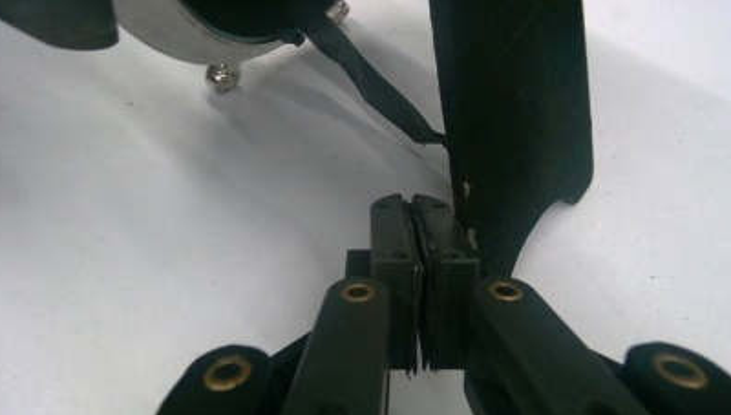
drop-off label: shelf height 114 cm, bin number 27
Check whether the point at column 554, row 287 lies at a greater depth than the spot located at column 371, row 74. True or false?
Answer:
False.
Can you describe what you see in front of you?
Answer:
My dark gripper jaws are close together at the bottom of the view, over a pale surface. Just beyond them is a flat, dark panel with a curved cut-out along one edge, and a thin dark strip runs from it towards a rounded, silvery object with shiny metal knobs at the top.
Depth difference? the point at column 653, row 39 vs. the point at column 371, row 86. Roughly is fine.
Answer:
Roughly 34 mm.
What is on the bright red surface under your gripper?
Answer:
The surface is white, not red.
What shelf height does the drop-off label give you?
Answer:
The label gives a shelf height of 114 cm.
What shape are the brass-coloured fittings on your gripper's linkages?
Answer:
They are round rings with a hole in the middle.
